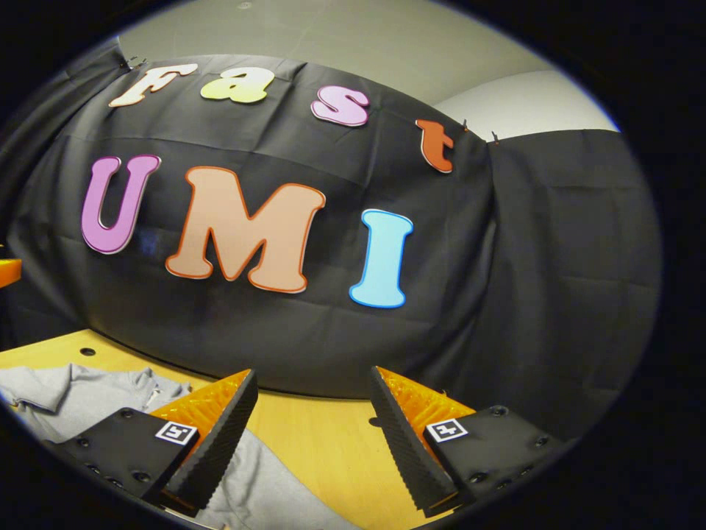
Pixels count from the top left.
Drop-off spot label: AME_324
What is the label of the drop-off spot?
The drop-off spot is labelled AME_324.
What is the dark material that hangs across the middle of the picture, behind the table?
a black cloth
whether pixel [332, 140] is farther from the viewer than pixel [473, 190]
Answer yes or no.
no
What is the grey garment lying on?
the wooden tabletop
Tell me the distance between the camera and pixel [289, 118]. Give it in m. Number only.
0.599
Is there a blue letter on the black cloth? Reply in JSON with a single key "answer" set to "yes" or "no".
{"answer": "yes"}
please estimate depth for pixel [461, 330]
Give it in m. Number only.
0.755
Say whether the tabletop located at [319, 434] is located less than 0.3 metres from the camera that shot this. Answer yes or no.
no
